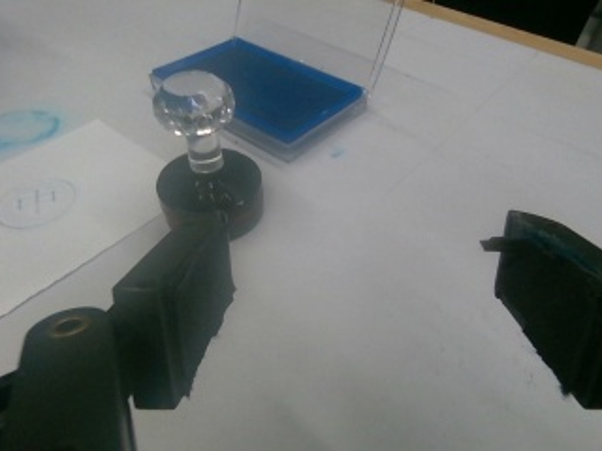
The distance between the camera and the surface at (412, 389) comes out to 0.159 metres.
The real-world distance between the surface at (412, 389) and the surface at (405, 34) is approximately 0.360 metres.
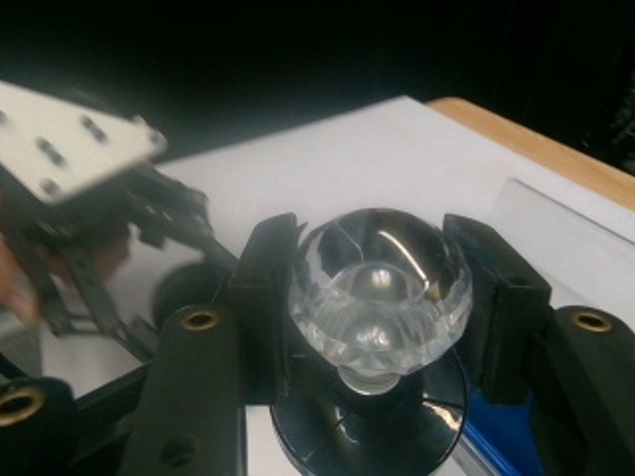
The distance between the camera and the surface at (612, 286) comes out to 0.243 metres.
The real-world distance between the surface at (612, 286) and the surface at (445, 131) is approximately 0.335 metres.
